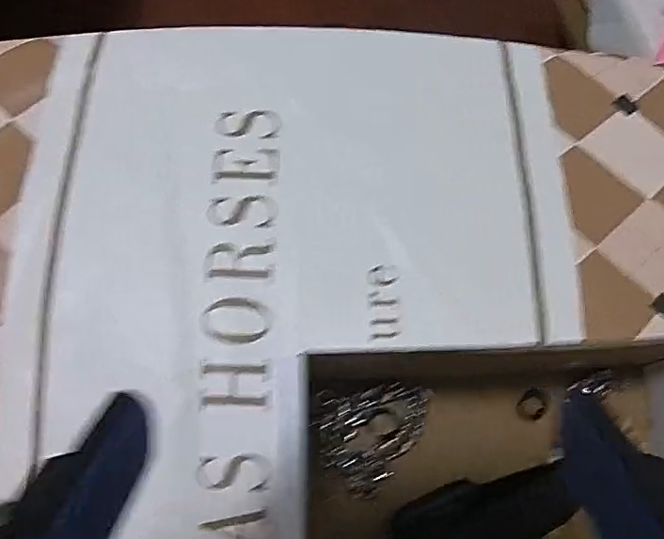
From the camera, how far is pixel (x=379, y=378)? (in m)

0.232 m.

Quick check: how far is pixel (x=364, y=55) from pixel (x=379, y=378)? (in m)

0.169 m.

how far away is pixel (x=391, y=522) from the camera in this shot
(in m)

0.222 m.

